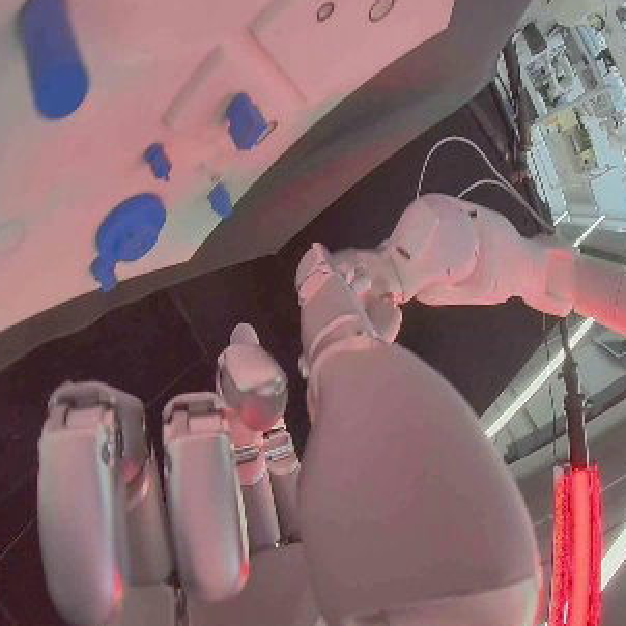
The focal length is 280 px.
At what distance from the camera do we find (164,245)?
0.293 metres

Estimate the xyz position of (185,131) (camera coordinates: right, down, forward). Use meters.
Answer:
(-0.083, -0.097, 0.164)

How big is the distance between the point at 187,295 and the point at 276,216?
18.73 inches

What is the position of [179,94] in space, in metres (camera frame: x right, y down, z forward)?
(-0.078, -0.105, 0.140)

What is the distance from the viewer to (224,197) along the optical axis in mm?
271

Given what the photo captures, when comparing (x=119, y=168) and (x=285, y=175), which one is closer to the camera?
(x=119, y=168)

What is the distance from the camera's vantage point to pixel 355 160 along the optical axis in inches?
20.11

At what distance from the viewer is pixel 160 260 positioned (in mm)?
317

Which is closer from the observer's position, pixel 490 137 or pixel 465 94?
pixel 465 94

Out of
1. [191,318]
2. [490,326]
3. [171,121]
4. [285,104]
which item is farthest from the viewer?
[490,326]

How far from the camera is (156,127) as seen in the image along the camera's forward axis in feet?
0.490

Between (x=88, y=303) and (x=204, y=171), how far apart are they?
0.169m

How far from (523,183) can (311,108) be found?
655 millimetres

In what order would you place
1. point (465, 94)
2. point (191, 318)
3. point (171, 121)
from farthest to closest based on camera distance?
point (191, 318) > point (465, 94) > point (171, 121)

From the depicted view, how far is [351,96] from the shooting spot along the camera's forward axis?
273mm

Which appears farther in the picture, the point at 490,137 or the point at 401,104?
the point at 490,137

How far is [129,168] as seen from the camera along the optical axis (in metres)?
0.159

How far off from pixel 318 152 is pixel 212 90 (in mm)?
241

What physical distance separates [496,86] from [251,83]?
78.2 cm

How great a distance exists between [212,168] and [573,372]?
2.628 ft

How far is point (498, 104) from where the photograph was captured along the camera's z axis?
0.612m

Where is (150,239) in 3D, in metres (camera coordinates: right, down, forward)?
(-0.136, -0.053, 0.215)

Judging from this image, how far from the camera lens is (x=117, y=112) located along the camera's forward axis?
11.7 cm
